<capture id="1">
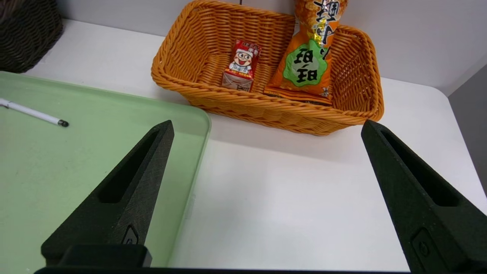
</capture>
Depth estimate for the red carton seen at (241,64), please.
about 36.6 cm
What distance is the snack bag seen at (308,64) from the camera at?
about 34.8 cm
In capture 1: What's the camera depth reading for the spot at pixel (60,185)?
about 30.1 cm
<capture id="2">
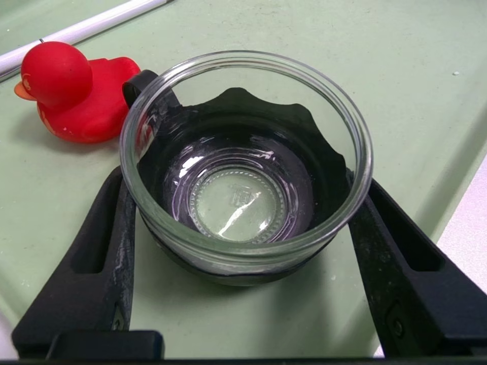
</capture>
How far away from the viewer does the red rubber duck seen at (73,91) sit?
about 13.0 cm
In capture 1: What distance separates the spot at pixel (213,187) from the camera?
about 32.0 cm
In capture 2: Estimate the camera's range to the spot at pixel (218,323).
about 11.7 cm
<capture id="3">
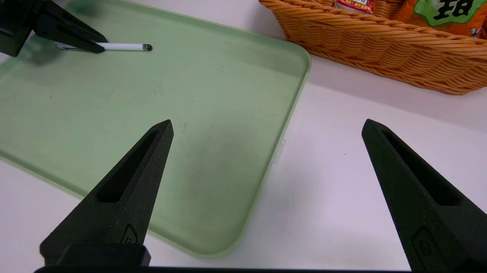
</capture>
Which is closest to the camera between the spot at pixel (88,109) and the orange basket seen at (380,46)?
the orange basket seen at (380,46)
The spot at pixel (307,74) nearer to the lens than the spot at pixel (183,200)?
no
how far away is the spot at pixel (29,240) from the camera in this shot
about 23.5 cm
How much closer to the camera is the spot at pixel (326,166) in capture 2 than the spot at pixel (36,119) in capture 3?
17.8 cm
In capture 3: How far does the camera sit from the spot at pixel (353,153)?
about 25.9 cm
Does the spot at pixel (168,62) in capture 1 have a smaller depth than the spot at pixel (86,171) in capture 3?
no
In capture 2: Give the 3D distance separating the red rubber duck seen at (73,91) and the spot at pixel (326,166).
about 10.6 cm
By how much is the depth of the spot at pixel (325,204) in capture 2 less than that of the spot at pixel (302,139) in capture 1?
25.7 cm
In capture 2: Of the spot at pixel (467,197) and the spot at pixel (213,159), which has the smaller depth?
the spot at pixel (213,159)
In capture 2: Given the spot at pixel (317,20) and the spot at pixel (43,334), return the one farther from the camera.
the spot at pixel (317,20)
